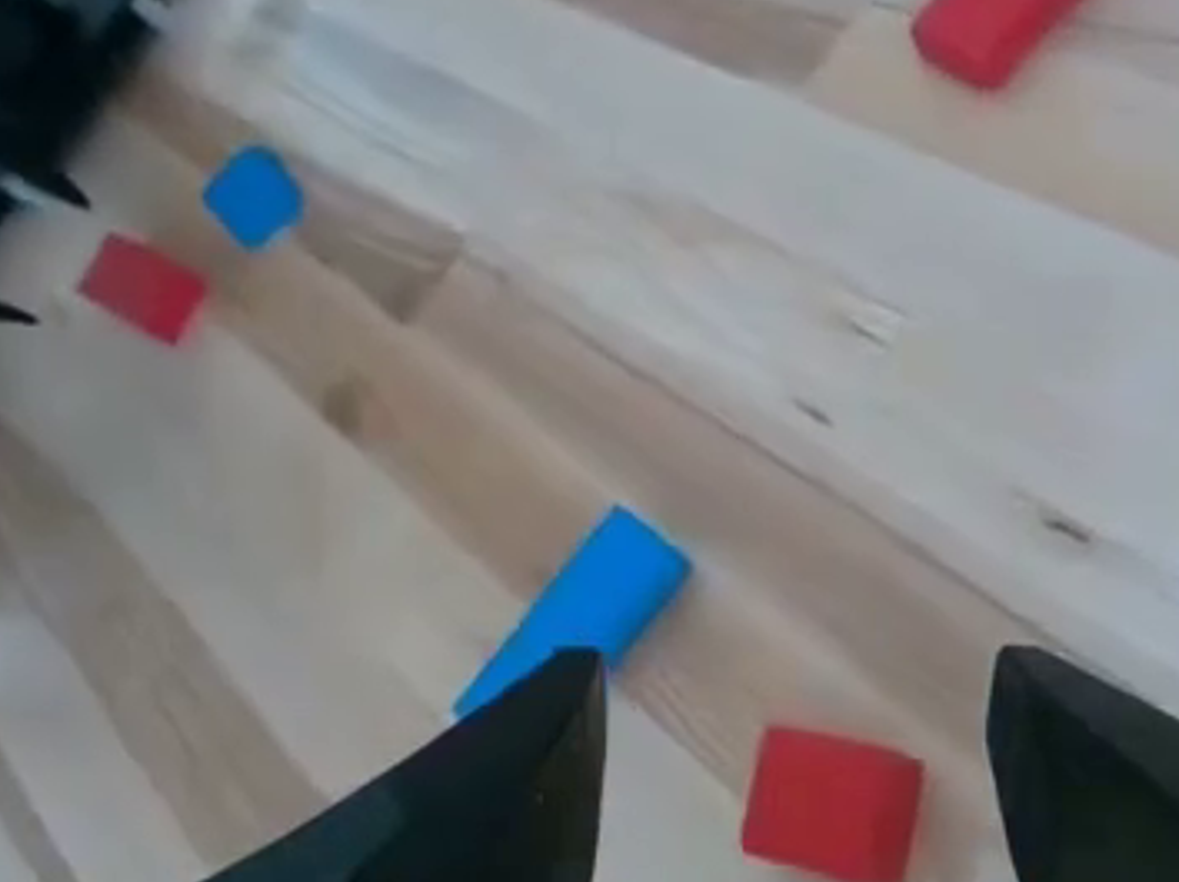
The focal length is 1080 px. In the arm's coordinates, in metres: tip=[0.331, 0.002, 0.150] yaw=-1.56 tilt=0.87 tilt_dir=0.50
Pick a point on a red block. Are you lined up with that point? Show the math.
Red block: pixel (834, 793)
Going straight down, the gripper lands at: (1102, 835)
Offset right in the image ≈ -0.057 m
Offset up in the image ≈ 0.011 m
Image right, in the arm's axes = (cos(yaw), sin(yaw)) = (cos(-1.56), sin(-1.56)) = (0.011, -1.000)
Image up, in the arm's axes = (-sin(yaw), cos(yaw)) = (1.000, 0.011)
Move = offset right · image right + offset up · image up = -0.057 · (0.011, -1.000) + 0.011 · (1.000, 0.011) = (0.010, 0.057) m
Goal = tip + move = (0.331, 0.002) + (0.010, 0.057) = (0.341, 0.059) m
Length of the move = √(0.010² + 0.057²) = 0.058 m
Lined up (within 0.02 m)? 0.058 ≥ 0.02, so no
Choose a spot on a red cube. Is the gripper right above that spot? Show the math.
Red cube: pixel (144, 287)
Going straight down, the gripper lands at: (1102, 835)
Offset right in the image ≈ -0.337 m
Offset up in the image ≈ 0.228 m
Image right, in the arm's axes = (cos(yaw), sin(yaw)) = (cos(-1.56), sin(-1.56)) = (0.011, -1.000)
Image up, in the arm's axes = (-sin(yaw), cos(yaw)) = (1.000, 0.011)
Move = offset right · image right + offset up · image up = -0.337 · (0.011, -1.000) + 0.228 · (1.000, 0.011) = (0.224, 0.340) m
Goal = tip + move = (0.331, 0.002) + (0.224, 0.340) = (0.555, 0.342) m
Length of the move = √(0.224² + 0.340²) = 0.407 m
Lined up (within 0.02 m)? 0.407 ≥ 0.02, so no
